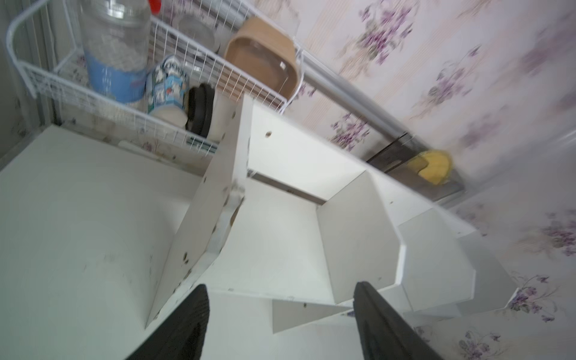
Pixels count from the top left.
[request] Which way should the end effector shift to line up with the bottle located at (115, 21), left or right? Use a full sentence.
[reply] To bring the tool in line with the bottle, nudge it left.
[request] Is the bottle beyond where the jaws end up after a 260mm advance along their pointing direction? (Y/N)
[reply] N
